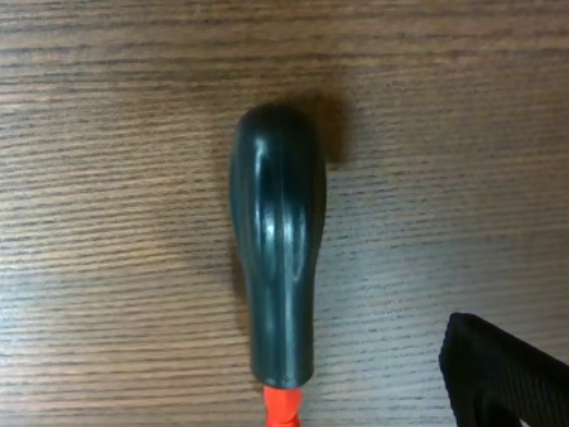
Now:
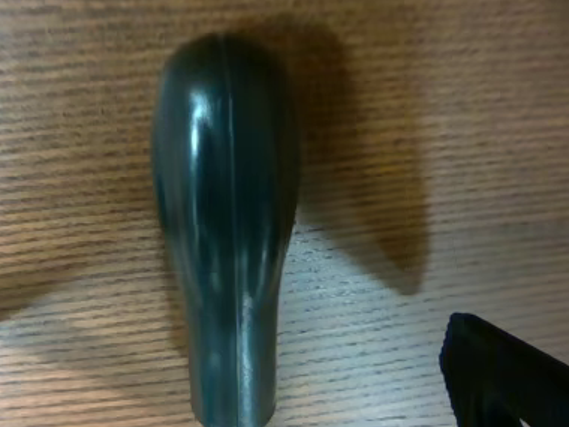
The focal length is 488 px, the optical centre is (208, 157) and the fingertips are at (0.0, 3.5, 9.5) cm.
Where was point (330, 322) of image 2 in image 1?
[355, 312]
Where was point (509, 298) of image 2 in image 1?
[496, 297]
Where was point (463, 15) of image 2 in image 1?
[439, 87]
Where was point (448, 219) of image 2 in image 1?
[441, 232]
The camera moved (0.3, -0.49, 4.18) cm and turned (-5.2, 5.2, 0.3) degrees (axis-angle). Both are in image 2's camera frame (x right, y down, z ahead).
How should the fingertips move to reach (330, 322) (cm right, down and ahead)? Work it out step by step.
Match in image 1: (355, 312)
Lens distortion: small
Without the rotation = (355, 312) rotated by (5.2, -5.2, -0.3) degrees = (306, 261)
Parallax in y = 261 − 322 = -61 px
Pixels from centre = 261 − 157 = 104 px
Depth = (focal length × move down − pixels from centre × move ahead) / parallax = (488 × (-0.49) − 104 × 4.18) / (-61) = (-239.12 − 434.72) / (-61) = -673.84 / (-61) = 11.0 cm
Right of the camera = (x − centre x) × depth / focal length = (330 − 208) × 11.0 / 488 = 2.8 cm
Down from the camera = (y − centre y) × depth / focal length = (322 − 157) × 11.0 / 488 = 3.7 cm
From the fingertips = (right, down, depth) − fingertips = (2.8, 3.7, 11.0) − (0.0, 3.5, 9.5) = (2.8, 0.2, 1.5) cm
Between the fingers? maybe
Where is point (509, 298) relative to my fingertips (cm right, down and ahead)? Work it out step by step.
Match in image 1: (496, 297)
Lens distortion: small
Without the rotation = (496, 297) rotated by (5.2, -5.2, -0.3) degrees = (435, 244)
Parallax in x = 435 − 509 = -74 px
Pixels from centre = 435 − 208 = 227 px
Depth = (focal length × move right − pixels from centre × move ahead) / parallax = (488 × 0.3 − 227 × 4.18) / (-74) = (146.4 − 948.86) / (-74) = -802.46 / (-74) = 10.8 cm
Right of the camera = (x − centre x) × depth / focal length = (509 − 208) × 10.8 / 488 = 6.7 cm
Down from the camera = (y − centre y) × depth / focal length = (298 − 157) × 10.8 / 488 = 3.1 cm
From the fingertips = (right, down, depth) − fingertips = (6.7, 3.1, 10.8) − (0.0, 3.5, 9.5) = (6.7, -0.4, 1.3) cm
Between the fingers? no
